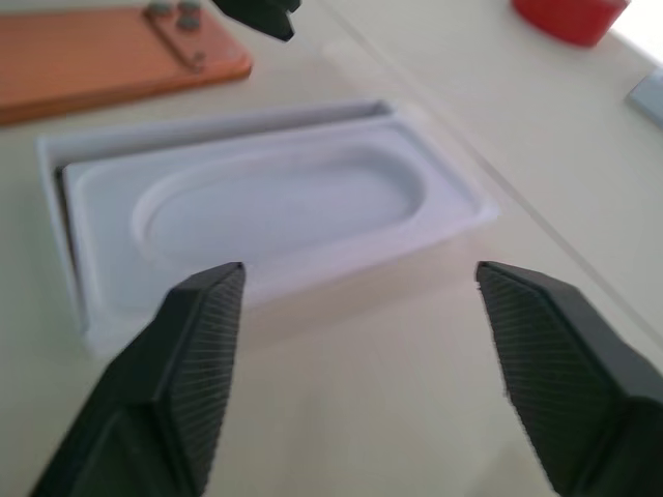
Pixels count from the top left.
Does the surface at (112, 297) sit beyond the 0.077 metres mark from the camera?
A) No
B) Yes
B
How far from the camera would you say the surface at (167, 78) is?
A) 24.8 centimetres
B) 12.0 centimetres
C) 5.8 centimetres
A
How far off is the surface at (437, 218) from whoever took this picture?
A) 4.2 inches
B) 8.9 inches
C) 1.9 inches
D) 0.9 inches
B
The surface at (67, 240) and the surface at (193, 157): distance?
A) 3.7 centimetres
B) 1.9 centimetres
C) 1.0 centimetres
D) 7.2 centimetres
D
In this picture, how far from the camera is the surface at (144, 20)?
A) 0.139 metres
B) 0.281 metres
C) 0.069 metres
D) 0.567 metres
B
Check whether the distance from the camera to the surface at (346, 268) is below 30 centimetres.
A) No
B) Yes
B
